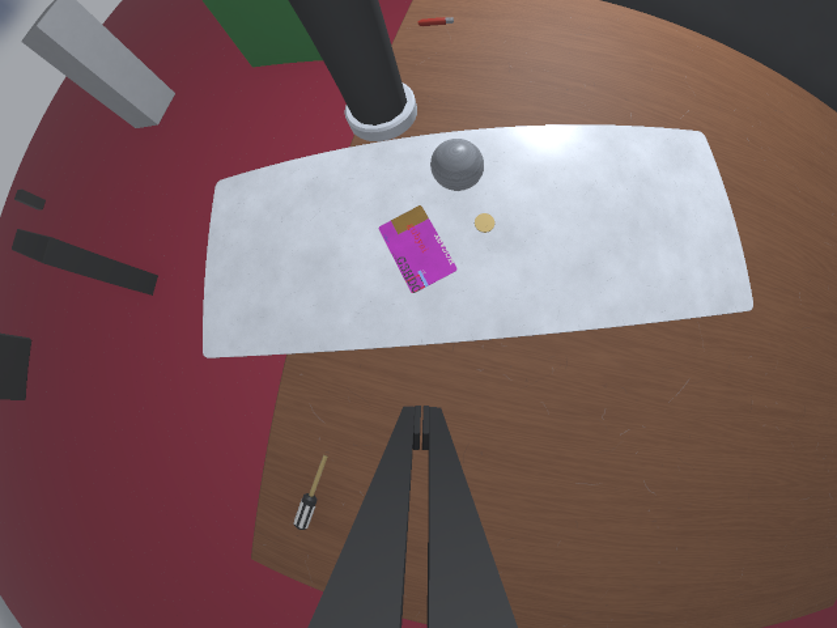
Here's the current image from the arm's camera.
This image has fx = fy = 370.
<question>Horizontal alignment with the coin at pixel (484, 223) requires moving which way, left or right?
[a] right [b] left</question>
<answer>a</answer>
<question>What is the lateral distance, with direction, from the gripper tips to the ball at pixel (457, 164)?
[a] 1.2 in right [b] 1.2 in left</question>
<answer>a</answer>
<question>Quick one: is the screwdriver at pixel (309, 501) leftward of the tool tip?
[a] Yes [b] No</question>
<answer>a</answer>
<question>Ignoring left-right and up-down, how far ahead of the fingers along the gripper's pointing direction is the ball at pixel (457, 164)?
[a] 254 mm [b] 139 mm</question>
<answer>a</answer>
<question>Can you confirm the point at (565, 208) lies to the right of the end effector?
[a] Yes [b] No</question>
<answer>a</answer>
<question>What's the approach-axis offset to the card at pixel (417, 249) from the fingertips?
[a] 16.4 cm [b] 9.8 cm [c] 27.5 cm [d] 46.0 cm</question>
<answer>c</answer>
